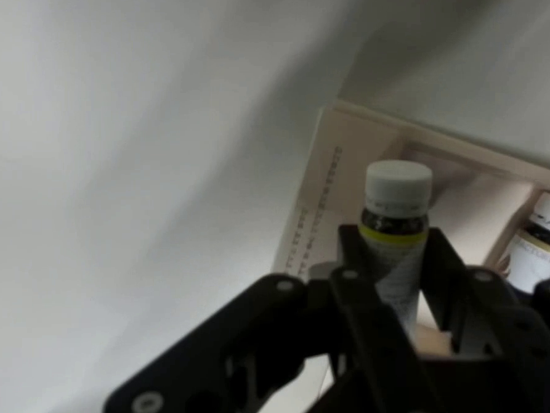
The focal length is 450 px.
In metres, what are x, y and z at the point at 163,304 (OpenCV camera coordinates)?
(-0.056, 0.049, 0.232)

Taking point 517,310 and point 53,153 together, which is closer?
point 517,310

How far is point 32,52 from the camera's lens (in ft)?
0.70

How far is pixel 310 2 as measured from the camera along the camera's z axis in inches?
7.66

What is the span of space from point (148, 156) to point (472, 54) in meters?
0.15

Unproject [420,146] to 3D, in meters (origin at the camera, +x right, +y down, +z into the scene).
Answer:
(0.066, -0.027, 0.200)

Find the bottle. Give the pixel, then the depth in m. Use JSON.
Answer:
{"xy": [400, 254], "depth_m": 0.148}

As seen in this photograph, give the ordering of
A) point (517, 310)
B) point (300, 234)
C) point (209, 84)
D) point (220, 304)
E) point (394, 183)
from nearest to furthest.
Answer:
point (517, 310), point (394, 183), point (300, 234), point (209, 84), point (220, 304)

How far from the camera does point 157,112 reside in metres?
0.21

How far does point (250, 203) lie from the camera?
0.22 metres

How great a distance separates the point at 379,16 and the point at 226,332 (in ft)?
0.50

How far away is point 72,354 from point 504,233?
22.4 centimetres

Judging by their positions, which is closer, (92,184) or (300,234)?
(300,234)

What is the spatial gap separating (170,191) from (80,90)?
0.06m

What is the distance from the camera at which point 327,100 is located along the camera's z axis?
20.2 cm

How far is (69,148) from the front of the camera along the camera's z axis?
0.22 m

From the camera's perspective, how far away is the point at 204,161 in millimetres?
215

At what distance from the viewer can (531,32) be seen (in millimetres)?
186
